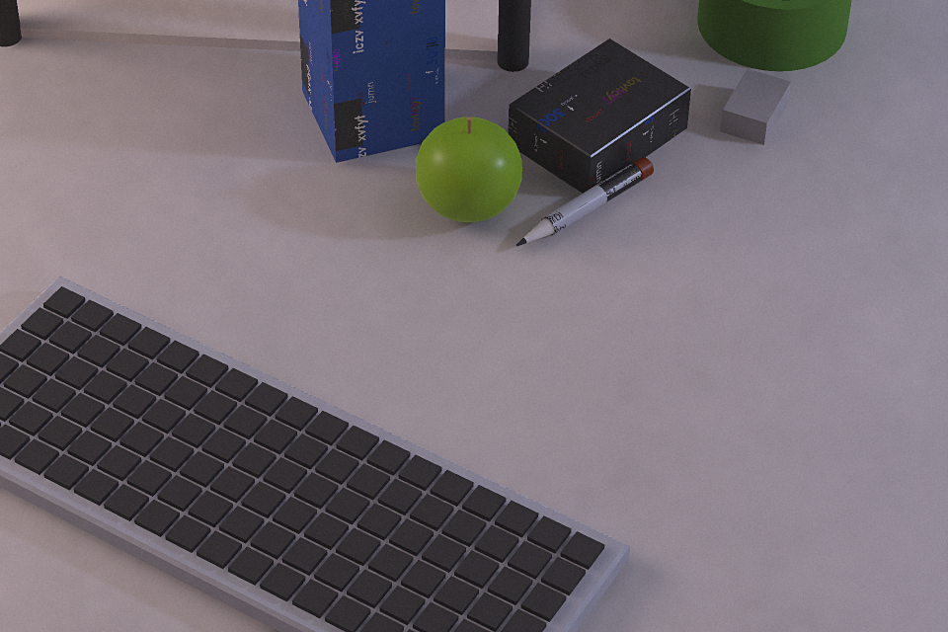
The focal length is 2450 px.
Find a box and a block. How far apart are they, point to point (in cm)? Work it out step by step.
Box: at (598, 116), depth ≈ 141.5 cm
Block: at (755, 107), depth ≈ 144.6 cm
Gap across the image ≈ 9.4 cm
Depth gap = 144.6 − 141.5 = 3.1 cm
Straight-line distance = √(gap across the image² + depth gap²) = √(9.4² + 3.1²) = 9.9 cm
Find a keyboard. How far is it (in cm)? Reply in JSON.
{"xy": [273, 487], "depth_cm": 124.0}
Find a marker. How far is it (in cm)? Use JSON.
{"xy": [591, 199], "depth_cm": 139.8}
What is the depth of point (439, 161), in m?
1.36
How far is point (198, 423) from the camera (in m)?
1.26
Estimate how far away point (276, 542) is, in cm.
121.1
